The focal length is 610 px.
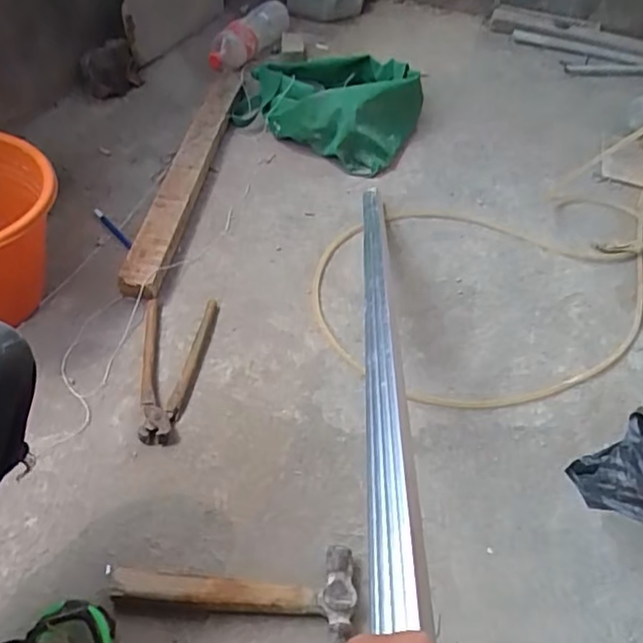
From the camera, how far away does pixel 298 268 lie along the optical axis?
1.02m

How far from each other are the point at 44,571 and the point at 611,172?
1.17 m

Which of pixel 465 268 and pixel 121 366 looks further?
pixel 465 268

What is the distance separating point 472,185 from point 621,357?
1.372ft

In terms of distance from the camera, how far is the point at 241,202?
3.741 ft

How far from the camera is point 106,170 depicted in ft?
3.91

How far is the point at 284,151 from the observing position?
4.136 ft

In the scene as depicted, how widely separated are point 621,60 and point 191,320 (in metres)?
1.23

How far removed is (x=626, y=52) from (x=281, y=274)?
1057mm

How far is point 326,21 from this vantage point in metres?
1.69

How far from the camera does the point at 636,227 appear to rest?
1104 mm

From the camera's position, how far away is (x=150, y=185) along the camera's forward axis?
1.19 metres

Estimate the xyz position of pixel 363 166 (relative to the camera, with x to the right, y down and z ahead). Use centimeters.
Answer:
(8.2, -30.3, 120.1)

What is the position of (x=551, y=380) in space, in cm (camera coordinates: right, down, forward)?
(32.8, 8.4, 87.7)

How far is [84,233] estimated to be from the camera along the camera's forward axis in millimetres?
1040

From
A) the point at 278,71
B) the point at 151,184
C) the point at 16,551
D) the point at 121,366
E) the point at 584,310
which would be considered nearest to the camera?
the point at 16,551

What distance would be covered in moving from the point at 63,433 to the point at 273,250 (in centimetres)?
45.8

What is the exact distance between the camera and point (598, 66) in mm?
1485

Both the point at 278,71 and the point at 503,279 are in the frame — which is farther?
the point at 278,71

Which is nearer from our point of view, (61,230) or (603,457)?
(603,457)

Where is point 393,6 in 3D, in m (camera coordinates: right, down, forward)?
(0.191, -0.835, 1.627)

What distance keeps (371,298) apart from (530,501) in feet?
1.05

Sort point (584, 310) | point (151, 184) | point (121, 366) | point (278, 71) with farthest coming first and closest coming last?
point (278, 71), point (151, 184), point (584, 310), point (121, 366)
